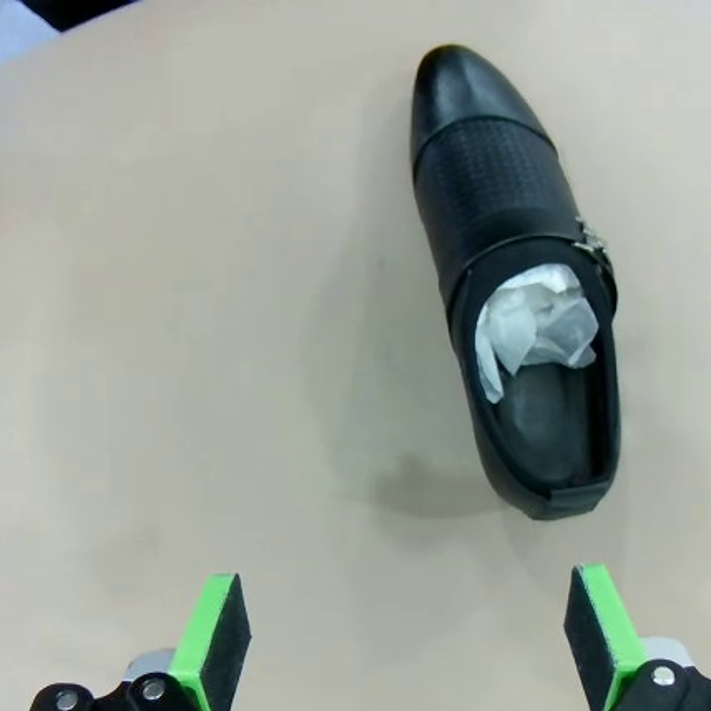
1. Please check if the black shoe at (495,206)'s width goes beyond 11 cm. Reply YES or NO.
NO.
